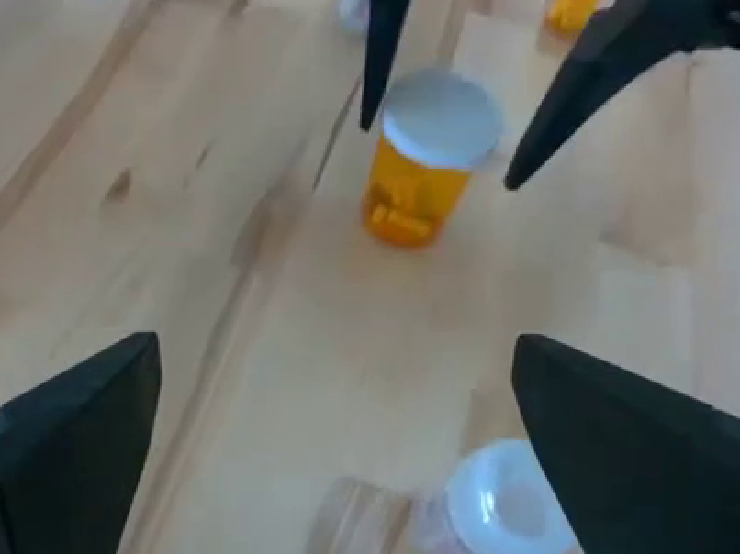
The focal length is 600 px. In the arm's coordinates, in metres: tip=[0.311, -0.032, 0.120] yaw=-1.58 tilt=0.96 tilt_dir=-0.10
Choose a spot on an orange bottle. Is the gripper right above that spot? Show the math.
Orange bottle: at (425, 155)
Where the gripper would land: (275, 501)
Gap right in the image ≈ 0.045 m
Gap up in the image ≈ 0.102 m
Image right, in the arm's axes = (cos(yaw), sin(yaw)) = (cos(-1.58), sin(-1.58)) = (-0.009, -1.000)
Image up, in the arm's axes = (-sin(yaw), cos(yaw)) = (1.000, -0.009)
Move = gap right × image right + gap up × image up = 0.045 × (-0.009, -1.000) + 0.102 × (1.000, -0.009) = (0.102, -0.046) m
Goal = tip + move = (0.311, -0.032) + (0.102, -0.046) = (0.413, -0.078) m
Length of the move = √(0.102² + (-0.046)²) = 0.112 m
Lined up (within 0.02 m)? 0.112 ≥ 0.02, so no
